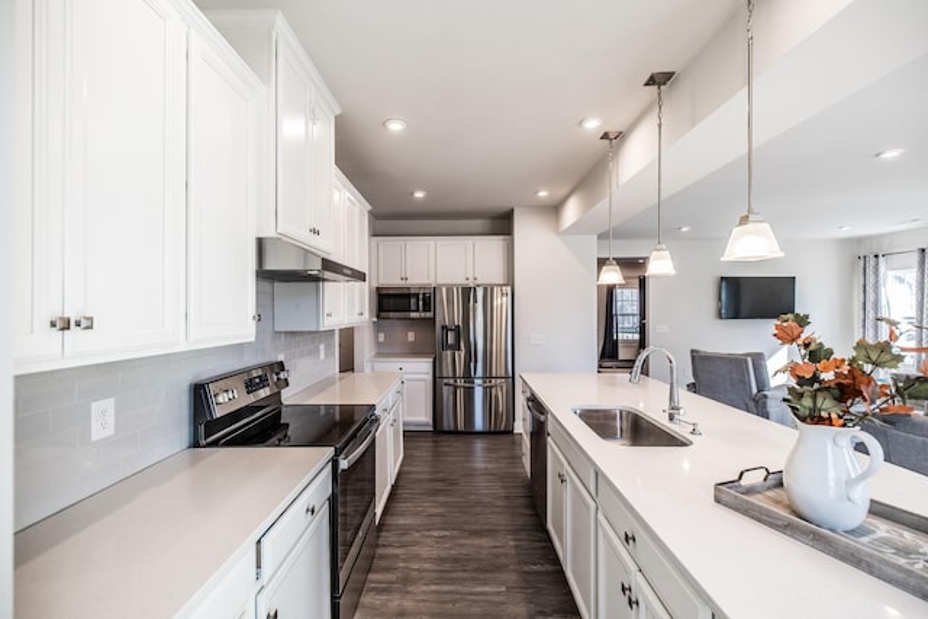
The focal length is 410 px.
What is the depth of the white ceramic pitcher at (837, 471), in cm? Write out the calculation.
Edges: (857, 427), (825, 529)
True size ≈ 25.2 cm
Size in pixels = √((857 − 825)² + (529 − 427)²) = 107 px
Depth = focal length × true size ÷ size in pixels = 410 × 25.2 ÷ 107 = 96.6 cm
